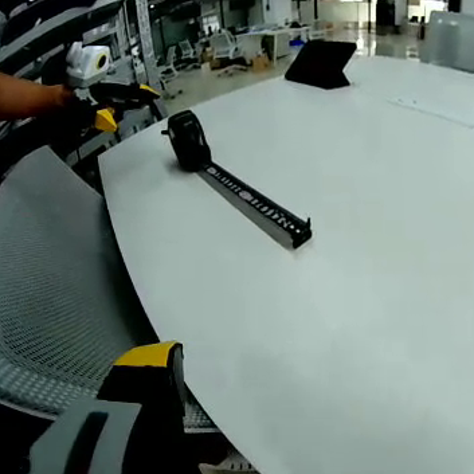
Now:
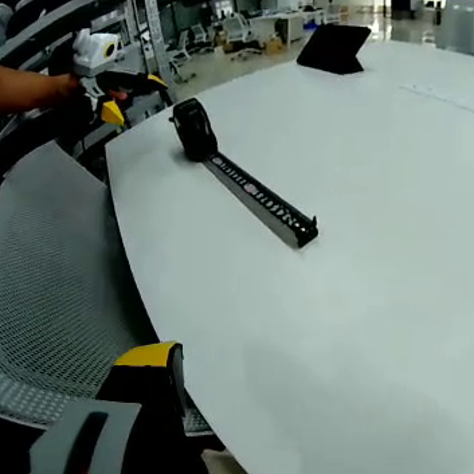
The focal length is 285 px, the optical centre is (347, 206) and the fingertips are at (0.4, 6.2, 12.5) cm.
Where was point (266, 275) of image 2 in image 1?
[262, 278]
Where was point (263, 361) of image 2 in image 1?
[261, 363]
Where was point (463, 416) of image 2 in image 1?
[459, 420]
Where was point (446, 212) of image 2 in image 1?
[434, 215]
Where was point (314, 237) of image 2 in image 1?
[308, 238]
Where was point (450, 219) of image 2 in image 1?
[438, 221]
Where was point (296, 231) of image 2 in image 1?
[291, 233]
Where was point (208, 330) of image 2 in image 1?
[208, 330]
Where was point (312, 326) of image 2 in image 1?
[309, 323]
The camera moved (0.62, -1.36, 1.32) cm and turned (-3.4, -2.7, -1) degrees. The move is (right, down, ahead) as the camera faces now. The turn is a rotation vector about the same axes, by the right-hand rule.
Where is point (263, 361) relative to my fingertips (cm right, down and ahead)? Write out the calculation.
In image 1: (261, 363)
Lens distortion: too large to triangulate
Estimated depth ~ 18.0 cm
Right of the camera ~ -6.1 cm
Down from the camera ~ 11.4 cm
Offset = (right, down, depth) - fingertips = (-6.1, 11.4, 18.0) - (0.4, 6.2, 12.5) = (-6.5, 5.2, 5.5) cm
Would closing now pinch that exact spot? no
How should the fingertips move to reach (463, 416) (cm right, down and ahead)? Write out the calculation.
In image 1: (459, 420)
Lens distortion: too large to triangulate
Estimated depth ~ 14.4 cm
Right of the camera ~ 8.0 cm
Down from the camera ~ 14.5 cm
Offset = (right, down, depth) - fingertips = (8.0, 14.5, 14.4) - (0.4, 6.2, 12.5) = (7.6, 8.3, 1.9) cm
Would closing now pinch that exact spot? no
